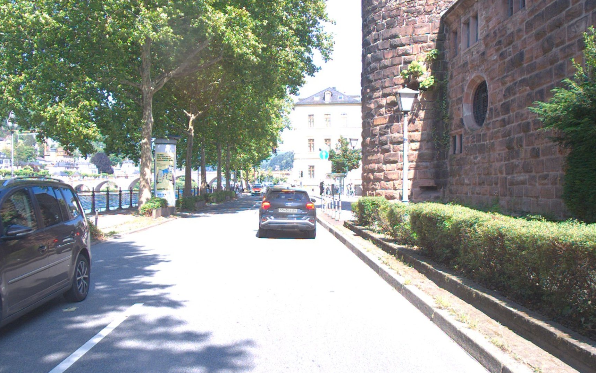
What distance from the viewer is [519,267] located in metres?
6.10

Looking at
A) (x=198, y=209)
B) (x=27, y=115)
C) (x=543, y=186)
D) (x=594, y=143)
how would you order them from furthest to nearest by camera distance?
(x=198, y=209), (x=27, y=115), (x=543, y=186), (x=594, y=143)

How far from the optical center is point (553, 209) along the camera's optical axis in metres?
16.3

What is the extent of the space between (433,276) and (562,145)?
6.55 m

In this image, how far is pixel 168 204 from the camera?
106 ft

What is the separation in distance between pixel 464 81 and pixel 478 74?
139cm

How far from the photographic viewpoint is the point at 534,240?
5724 mm

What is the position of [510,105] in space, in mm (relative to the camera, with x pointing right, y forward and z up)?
(7221, 19139, 2608)

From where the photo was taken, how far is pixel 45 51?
22.9 meters

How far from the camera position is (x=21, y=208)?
6.07 meters

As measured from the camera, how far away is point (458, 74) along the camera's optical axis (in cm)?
2438

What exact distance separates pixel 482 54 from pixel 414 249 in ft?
42.2

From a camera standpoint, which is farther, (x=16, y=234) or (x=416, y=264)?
(x=416, y=264)

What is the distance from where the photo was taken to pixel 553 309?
18.5 ft

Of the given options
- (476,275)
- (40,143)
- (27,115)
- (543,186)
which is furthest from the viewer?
(40,143)

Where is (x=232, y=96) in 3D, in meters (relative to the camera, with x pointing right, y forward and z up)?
(-5.97, 51.05, 7.82)

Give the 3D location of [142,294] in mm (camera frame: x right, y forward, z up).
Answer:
(-2246, 8056, -1478)

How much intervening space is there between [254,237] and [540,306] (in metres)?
12.1

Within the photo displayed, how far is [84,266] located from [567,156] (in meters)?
10.8

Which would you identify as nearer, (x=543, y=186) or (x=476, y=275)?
(x=476, y=275)

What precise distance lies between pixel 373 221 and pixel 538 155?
17.5 feet

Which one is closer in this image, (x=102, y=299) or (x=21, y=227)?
(x=21, y=227)

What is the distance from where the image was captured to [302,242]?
53.1 feet
